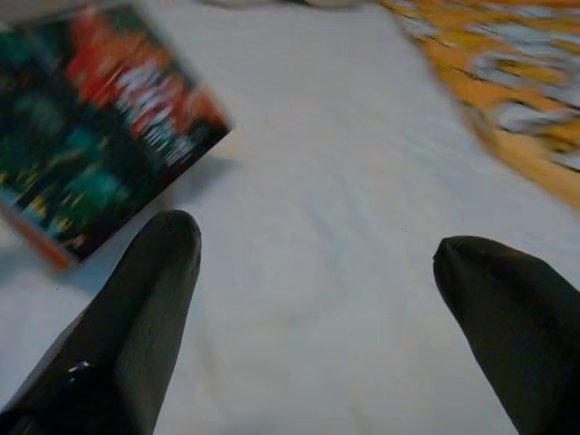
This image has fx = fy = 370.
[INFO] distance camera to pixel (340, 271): 28.5 cm.
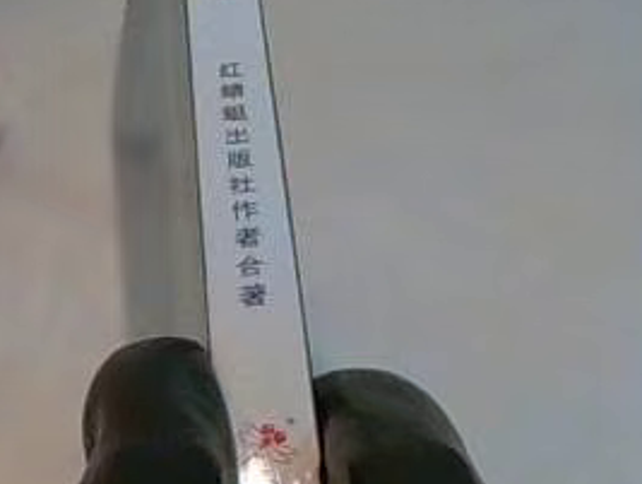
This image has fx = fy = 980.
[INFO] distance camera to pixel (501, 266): 44.0 cm.
